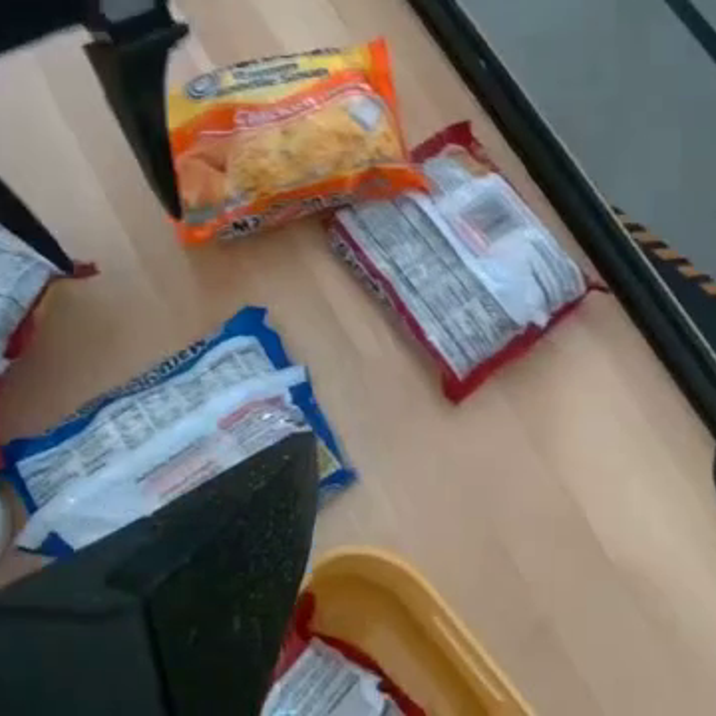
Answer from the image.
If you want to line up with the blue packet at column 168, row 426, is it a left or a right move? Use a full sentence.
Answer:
The blue packet at column 168, row 426 is positioned to the gripper's left.
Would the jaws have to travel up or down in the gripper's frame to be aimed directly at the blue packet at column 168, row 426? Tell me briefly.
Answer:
It's down.
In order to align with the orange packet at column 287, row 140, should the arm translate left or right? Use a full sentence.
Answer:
The side of the gripper that the orange packet at column 287, row 140 is on is the left.
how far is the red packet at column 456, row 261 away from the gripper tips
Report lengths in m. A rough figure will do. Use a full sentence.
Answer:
The red packet at column 456, row 261 sits 0.26 metres from the gripper's fingertips.
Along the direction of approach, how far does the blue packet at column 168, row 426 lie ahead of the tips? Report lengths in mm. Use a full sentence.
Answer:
In the gripper's forward direction, the gap from the tips to the blue packet at column 168, row 426 measures 179 millimetres.
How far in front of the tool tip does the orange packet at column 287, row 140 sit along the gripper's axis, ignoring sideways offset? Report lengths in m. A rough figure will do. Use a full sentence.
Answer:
The approach-axis offset between the TCP and the orange packet at column 287, row 140 is 0.28 metres.
